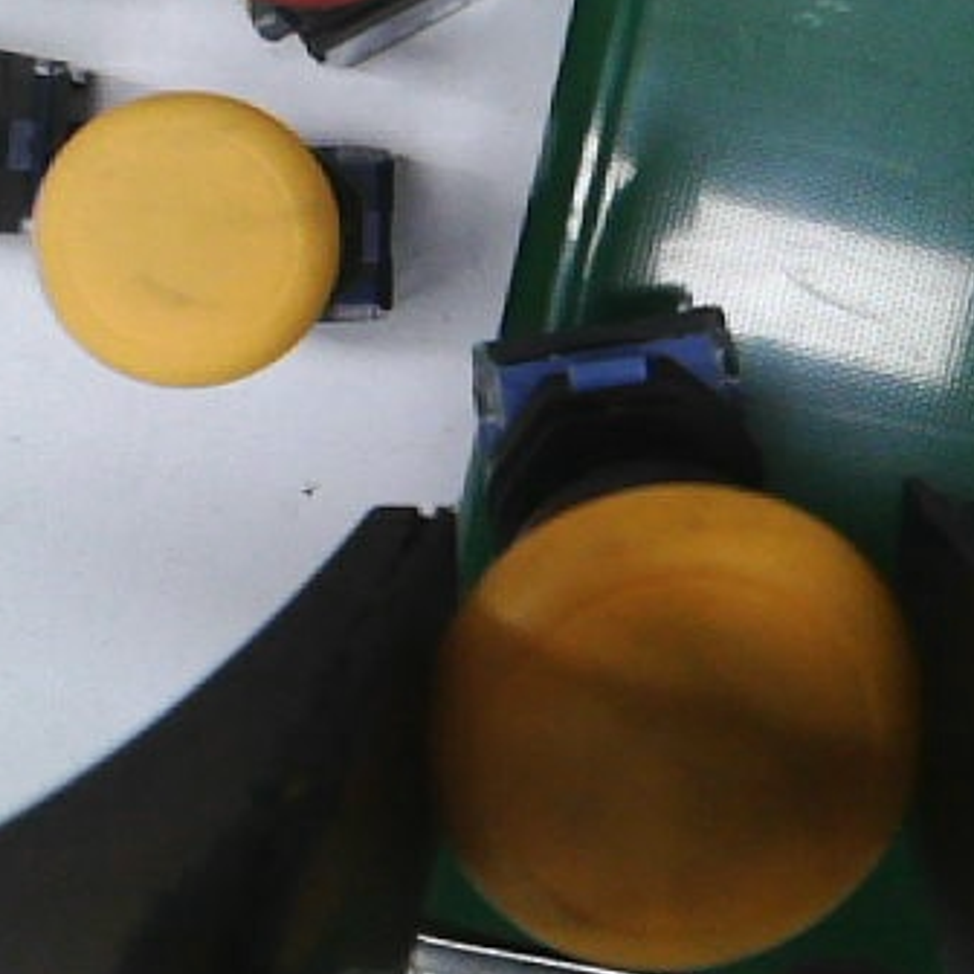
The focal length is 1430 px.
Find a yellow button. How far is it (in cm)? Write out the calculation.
Location: (184, 221)
Opposite edges: (36, 239), (337, 239)
Apparent size = 337 - 36 = 301 px
Real size ≈ 3.7 cm
Depth = focal length · real size / apparent size = 1430 · 3.7 / 301 = 17.6 cm
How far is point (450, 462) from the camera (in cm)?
26.0
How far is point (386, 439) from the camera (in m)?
0.260
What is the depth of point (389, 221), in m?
0.242
